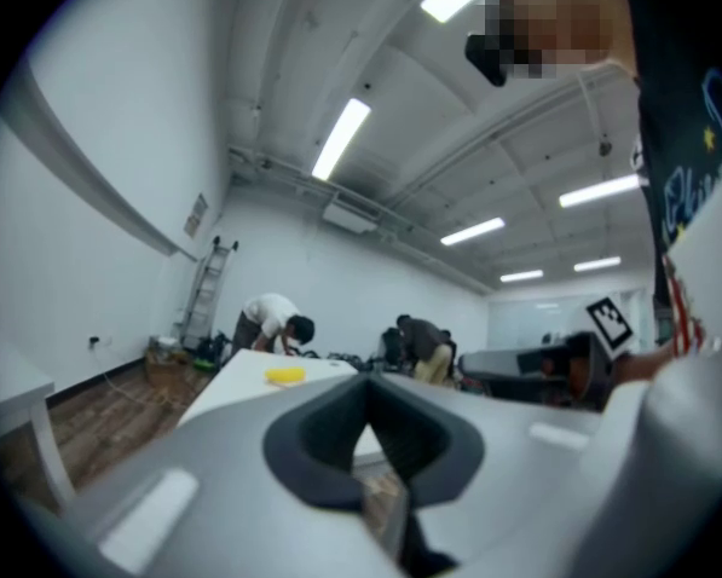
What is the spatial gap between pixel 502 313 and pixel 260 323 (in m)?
7.16

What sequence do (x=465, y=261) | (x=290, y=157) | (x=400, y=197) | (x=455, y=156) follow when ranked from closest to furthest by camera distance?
(x=455, y=156) → (x=290, y=157) → (x=400, y=197) → (x=465, y=261)

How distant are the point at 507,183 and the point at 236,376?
418.3 cm

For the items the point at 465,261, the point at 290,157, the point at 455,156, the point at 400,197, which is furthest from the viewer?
the point at 465,261

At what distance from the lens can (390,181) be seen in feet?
9.51

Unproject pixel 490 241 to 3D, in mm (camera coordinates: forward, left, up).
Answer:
(4278, -3564, 1306)

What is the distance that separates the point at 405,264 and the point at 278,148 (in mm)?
3643

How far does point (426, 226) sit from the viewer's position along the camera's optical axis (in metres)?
4.28

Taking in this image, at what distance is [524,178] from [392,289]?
3471mm

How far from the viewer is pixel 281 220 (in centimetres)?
316.1

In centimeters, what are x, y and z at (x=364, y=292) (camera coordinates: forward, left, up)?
(388.3, -7.7, -6.6)

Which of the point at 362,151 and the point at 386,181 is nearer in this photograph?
the point at 362,151

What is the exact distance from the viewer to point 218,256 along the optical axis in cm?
259.6

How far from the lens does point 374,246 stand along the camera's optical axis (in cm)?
411.9

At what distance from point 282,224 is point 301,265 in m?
0.87

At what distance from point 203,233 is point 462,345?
692.3 centimetres

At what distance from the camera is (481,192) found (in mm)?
2818

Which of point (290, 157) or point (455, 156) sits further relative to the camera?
point (290, 157)

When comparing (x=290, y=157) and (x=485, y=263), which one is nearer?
(x=290, y=157)

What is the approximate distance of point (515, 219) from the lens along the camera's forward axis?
3.19 meters

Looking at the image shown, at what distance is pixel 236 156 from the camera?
2.10 m

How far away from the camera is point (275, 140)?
6.929 ft

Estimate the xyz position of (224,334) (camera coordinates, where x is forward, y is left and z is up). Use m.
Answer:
(2.461, 2.140, -0.721)
